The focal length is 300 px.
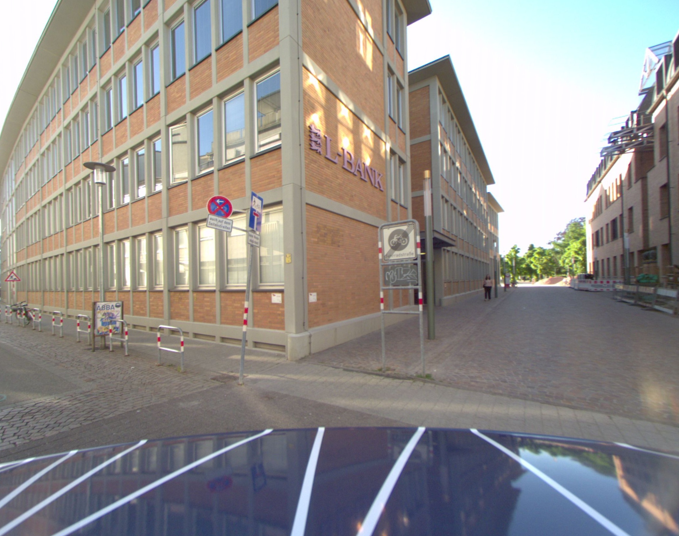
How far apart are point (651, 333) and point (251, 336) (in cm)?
1115

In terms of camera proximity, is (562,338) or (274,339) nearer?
(274,339)

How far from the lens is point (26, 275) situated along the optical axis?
20227 millimetres

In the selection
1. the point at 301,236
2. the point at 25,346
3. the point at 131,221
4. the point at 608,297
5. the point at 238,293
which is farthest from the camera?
the point at 608,297

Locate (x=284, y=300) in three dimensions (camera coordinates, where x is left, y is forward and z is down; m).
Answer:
(1.21, 6.32, 0.70)

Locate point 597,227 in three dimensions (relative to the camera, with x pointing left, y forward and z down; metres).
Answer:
(-32.60, 40.17, -5.10)

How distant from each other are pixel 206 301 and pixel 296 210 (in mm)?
3781

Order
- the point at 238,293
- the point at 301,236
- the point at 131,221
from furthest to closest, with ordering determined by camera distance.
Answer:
the point at 131,221 → the point at 238,293 → the point at 301,236

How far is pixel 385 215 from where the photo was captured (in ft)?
35.5

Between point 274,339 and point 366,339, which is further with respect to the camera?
point 366,339

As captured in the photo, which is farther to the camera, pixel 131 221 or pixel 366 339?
pixel 131 221

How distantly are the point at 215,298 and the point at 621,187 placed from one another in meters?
37.8

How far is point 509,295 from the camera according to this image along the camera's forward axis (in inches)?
1043

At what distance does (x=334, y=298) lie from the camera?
25.3ft

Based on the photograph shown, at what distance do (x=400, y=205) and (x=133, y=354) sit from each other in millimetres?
10968

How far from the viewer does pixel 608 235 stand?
34.9 meters

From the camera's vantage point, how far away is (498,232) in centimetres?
5002

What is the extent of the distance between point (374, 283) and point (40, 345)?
34.7 feet

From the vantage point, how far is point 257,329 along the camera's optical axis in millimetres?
6808

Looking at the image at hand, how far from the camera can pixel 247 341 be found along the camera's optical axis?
6938 millimetres

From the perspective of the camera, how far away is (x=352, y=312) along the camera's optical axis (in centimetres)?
846

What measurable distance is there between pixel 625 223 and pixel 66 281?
4194cm

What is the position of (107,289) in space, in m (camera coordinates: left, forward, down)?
(9.55, 11.54, 0.90)
